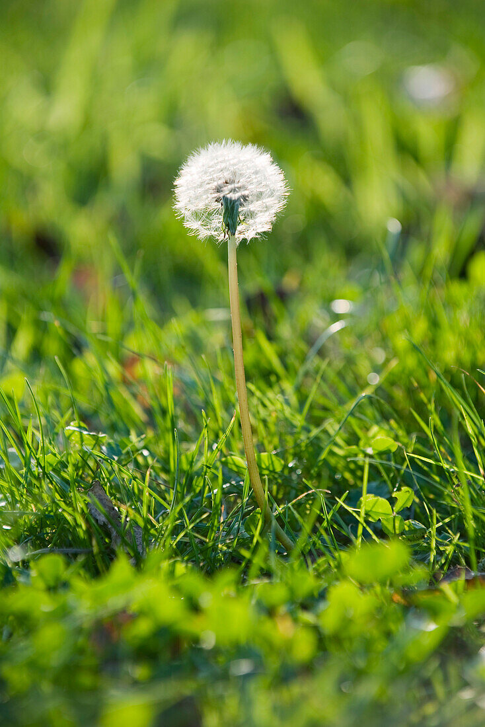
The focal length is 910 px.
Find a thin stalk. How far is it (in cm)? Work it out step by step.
Location: (243, 398)
Endpoints: (230, 232), (287, 549)
Span in pixels = sqrt((287 - 230)^2 + (549 - 232)^2) = 322 px
True span ≈ 11.3 cm
Distance = focal length * true span / span in pixels = 910 * 11.3 / 322 = 31.9 cm
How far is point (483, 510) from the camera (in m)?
0.336
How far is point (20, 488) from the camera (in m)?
0.346
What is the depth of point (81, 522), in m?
0.336
